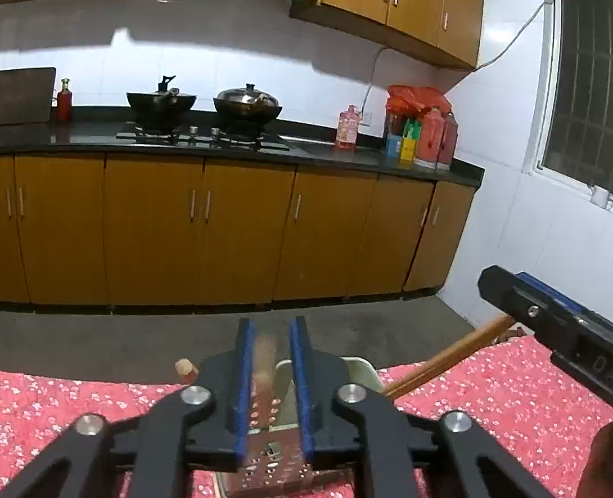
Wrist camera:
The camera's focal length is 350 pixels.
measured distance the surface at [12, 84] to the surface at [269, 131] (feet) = 4.8
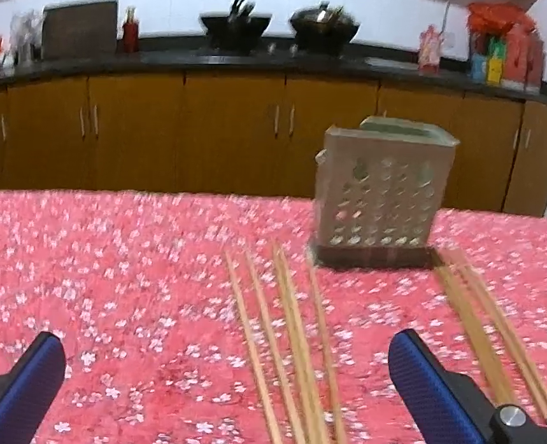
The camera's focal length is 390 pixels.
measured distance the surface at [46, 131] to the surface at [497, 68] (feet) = 7.4
